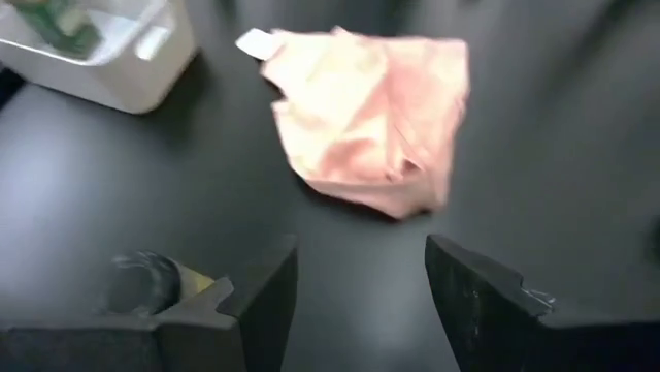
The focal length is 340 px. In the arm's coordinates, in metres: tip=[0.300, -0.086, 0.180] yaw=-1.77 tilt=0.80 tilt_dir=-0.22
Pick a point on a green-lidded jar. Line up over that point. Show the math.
Green-lidded jar: at (58, 19)
Going straight down, the gripper lands at: (341, 309)
Gap right in the picture ≈ -0.298 m
Gap up in the picture ≈ 0.280 m
Picture right, in the arm's axes = (cos(yaw), sin(yaw)) = (cos(-1.77), sin(-1.77)) = (-0.198, -0.980)
Picture up, in the arm's axes = (-sin(yaw), cos(yaw)) = (0.980, -0.198)
Move = gap right * picture right + gap up * picture up = -0.298 * (-0.198, -0.980) + 0.280 * (0.980, -0.198) = (0.333, 0.237) m
New position = tip + move = (0.300, -0.086) + (0.333, 0.237) = (0.633, 0.151) m
Distance to move = sqrt(0.333^2 + 0.237^2) = 0.409 m
Lined up before moving (within 0.02 m)? 0.409 >= 0.02, so no
